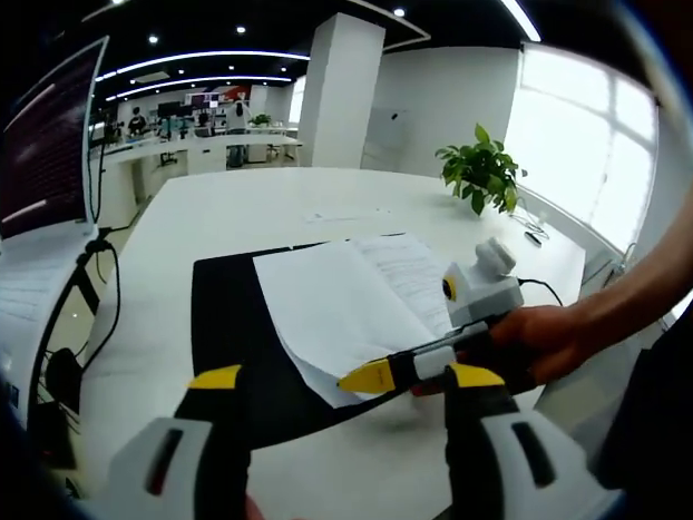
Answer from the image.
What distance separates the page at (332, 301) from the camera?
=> From the look of it, the page at (332, 301) is 13.0 in from the camera.
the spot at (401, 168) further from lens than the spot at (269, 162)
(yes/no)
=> no
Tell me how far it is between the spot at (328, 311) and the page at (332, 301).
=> The direct distance between the spot at (328, 311) and the page at (332, 301) works out to 0.9 in.
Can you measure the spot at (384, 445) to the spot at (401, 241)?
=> The real-world distance between the spot at (384, 445) and the spot at (401, 241) is approximately 16.7 in.
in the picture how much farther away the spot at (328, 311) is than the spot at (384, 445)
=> Compared with the spot at (384, 445), the spot at (328, 311) is farther from the lens by 5.5 in.
